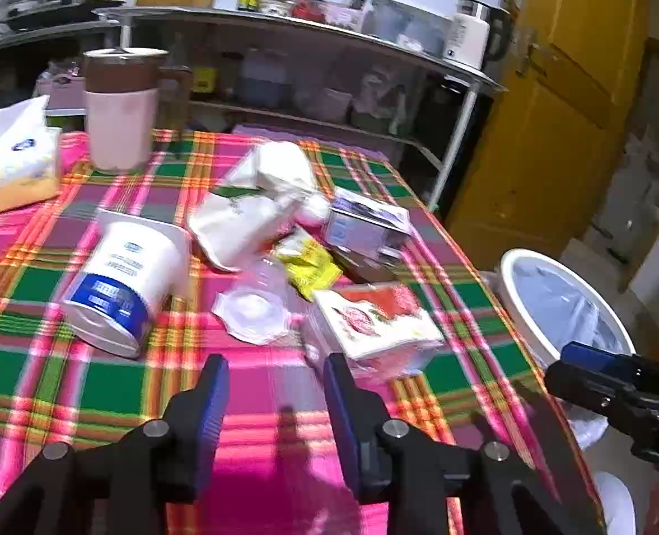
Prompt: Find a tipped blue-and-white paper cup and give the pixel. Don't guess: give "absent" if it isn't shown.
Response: <128, 285>

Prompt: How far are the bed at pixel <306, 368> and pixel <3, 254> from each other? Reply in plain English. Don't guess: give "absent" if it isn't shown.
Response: absent

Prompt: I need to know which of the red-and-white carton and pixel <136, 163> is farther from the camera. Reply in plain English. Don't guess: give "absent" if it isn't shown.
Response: My answer is pixel <136, 163>.

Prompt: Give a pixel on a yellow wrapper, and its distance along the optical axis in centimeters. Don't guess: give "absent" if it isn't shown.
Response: <311, 263>, 24.6 centimetres

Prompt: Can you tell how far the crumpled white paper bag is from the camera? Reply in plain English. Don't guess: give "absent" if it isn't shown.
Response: I'd estimate 22.4 centimetres.

